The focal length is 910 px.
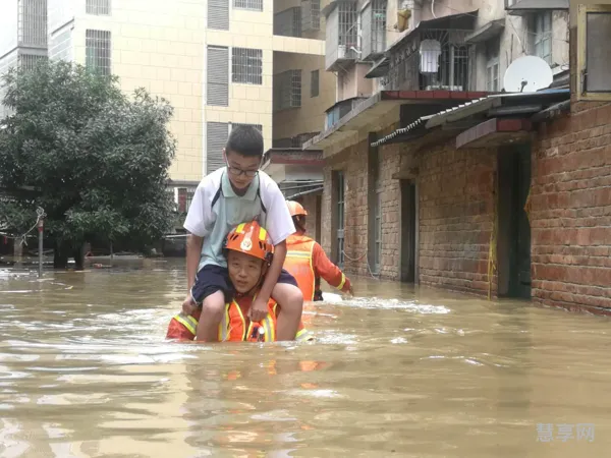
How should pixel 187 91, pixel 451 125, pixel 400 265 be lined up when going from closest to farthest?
pixel 451 125 → pixel 400 265 → pixel 187 91

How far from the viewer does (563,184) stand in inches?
392

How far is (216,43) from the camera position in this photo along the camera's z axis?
3872 cm

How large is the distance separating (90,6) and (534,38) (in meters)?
24.6

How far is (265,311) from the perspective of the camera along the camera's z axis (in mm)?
5469

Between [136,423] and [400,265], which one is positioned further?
[400,265]

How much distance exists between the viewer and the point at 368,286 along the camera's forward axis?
15.1 meters

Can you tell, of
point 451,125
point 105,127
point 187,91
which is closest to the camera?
point 451,125

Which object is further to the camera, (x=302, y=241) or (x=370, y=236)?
(x=370, y=236)

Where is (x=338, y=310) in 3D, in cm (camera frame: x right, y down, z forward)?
(32, 80, 895)

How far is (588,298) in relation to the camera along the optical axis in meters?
9.33

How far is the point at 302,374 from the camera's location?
442 cm

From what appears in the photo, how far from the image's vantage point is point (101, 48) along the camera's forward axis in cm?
3688

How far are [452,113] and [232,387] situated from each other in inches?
306

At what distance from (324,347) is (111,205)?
1879cm

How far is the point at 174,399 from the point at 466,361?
6.33 ft

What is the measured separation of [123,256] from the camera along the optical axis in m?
35.9

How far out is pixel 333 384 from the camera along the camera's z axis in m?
4.12

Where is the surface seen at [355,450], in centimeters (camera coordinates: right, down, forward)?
(16, 70, 288)

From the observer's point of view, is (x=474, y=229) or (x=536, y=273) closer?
(x=536, y=273)

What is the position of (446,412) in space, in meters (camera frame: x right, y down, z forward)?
(0.54, 0.71, 3.50)

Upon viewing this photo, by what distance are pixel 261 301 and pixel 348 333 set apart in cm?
152

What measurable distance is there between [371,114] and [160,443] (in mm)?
14618
